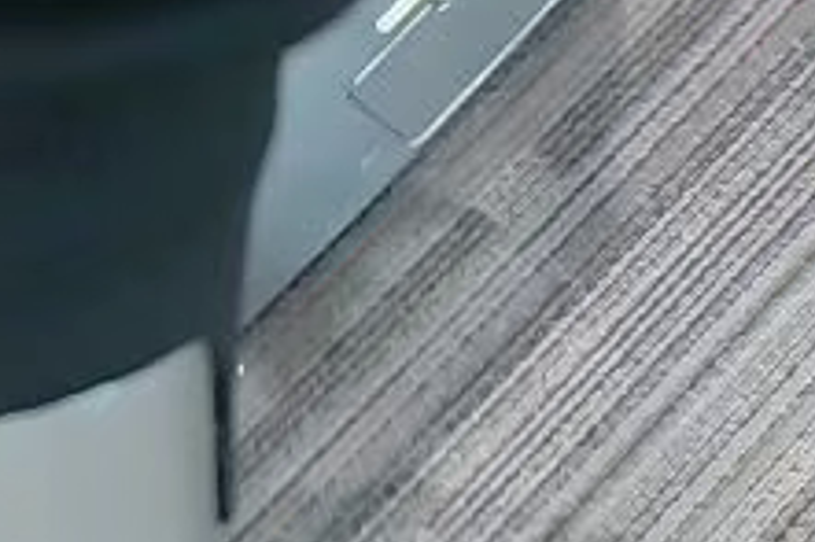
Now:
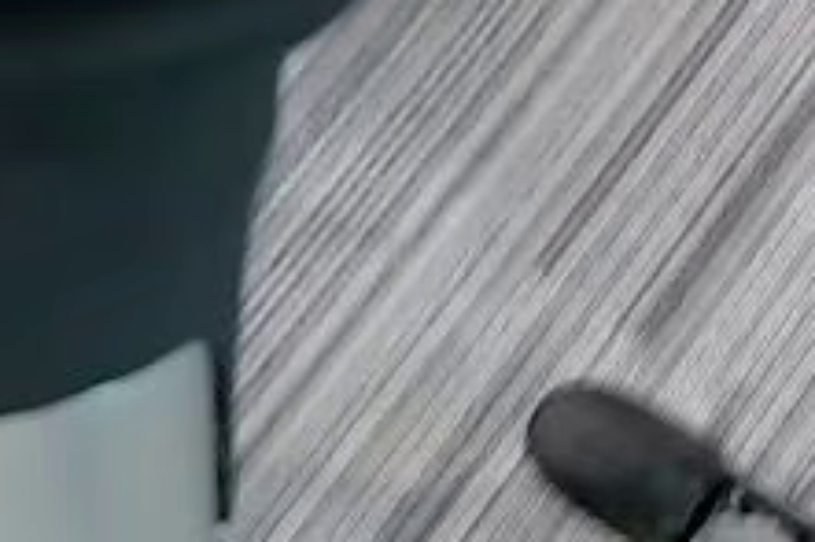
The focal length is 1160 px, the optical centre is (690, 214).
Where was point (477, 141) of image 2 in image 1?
[812, 241]
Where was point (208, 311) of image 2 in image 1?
on the gripper
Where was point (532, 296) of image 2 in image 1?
out of view
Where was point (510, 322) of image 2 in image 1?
out of view
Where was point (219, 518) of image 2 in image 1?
on the gripper
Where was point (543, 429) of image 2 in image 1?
out of view
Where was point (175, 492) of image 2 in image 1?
on the gripper
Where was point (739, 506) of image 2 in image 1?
out of view
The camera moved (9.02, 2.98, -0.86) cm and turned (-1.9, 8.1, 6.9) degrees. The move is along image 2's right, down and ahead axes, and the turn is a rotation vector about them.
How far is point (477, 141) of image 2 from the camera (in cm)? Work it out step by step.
Match in image 1: (812, 241)
Lens distortion: small
With the camera's turn undone = (812, 241) rotated by (1.9, -8.1, -6.9) degrees = (648, 198)
Parallax in x = 648 - 477 = 171 px
Pixels from centre = 648 - 690 = -42 px
Depth = (focal length * move right - pixels from centre * move ahead) / parallax = (1160 * 9.02 - (-42) * (-0.86)) / 171 = (10463.2 - 36.12) / 171 = 10427.08 / 171 = 61.0 cm
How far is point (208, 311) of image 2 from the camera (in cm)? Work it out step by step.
Match in image 1: it moves with the camera, so can't triangulate
Depth: about 6.2 cm
